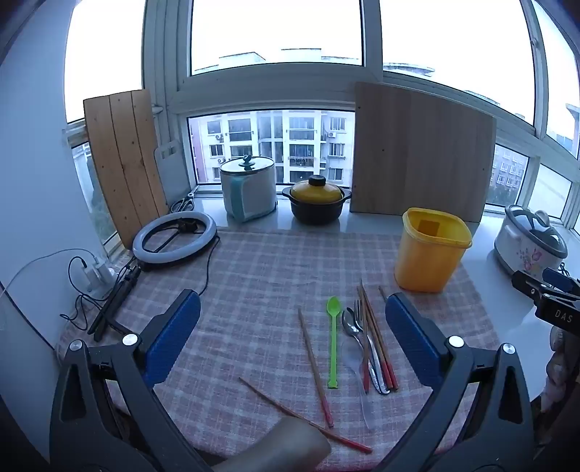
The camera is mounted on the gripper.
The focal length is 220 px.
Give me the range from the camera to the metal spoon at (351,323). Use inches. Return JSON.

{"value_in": 14.2}

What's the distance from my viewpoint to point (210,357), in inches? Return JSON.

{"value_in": 11.6}

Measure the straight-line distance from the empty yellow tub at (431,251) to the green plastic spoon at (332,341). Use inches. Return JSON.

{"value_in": 9.4}

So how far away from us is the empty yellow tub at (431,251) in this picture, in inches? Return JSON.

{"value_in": 13.7}

